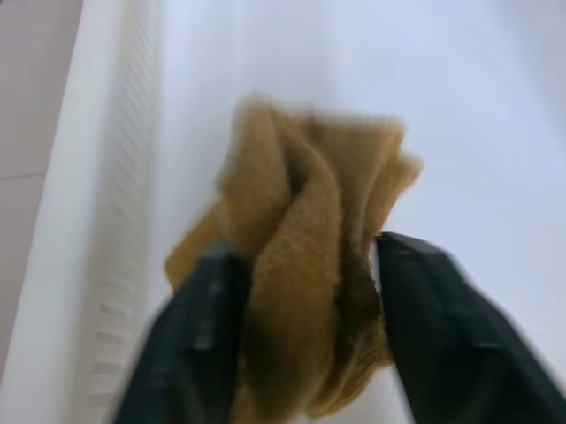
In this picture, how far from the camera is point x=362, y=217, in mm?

91 mm

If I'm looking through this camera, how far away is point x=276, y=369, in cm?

7.3 cm

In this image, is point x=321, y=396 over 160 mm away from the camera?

no

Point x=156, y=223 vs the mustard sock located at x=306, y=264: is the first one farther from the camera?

yes

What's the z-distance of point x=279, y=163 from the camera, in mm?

89 mm

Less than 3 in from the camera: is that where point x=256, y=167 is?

no

